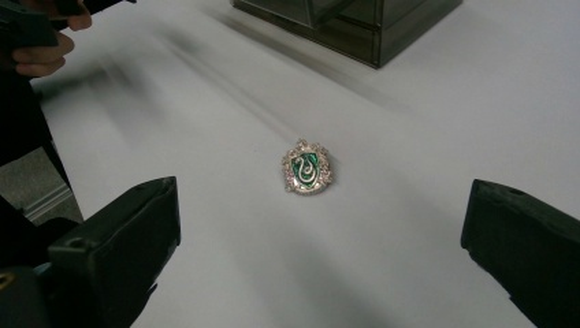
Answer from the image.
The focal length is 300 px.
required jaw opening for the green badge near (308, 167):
3.2 cm
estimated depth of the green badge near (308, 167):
20.0 cm
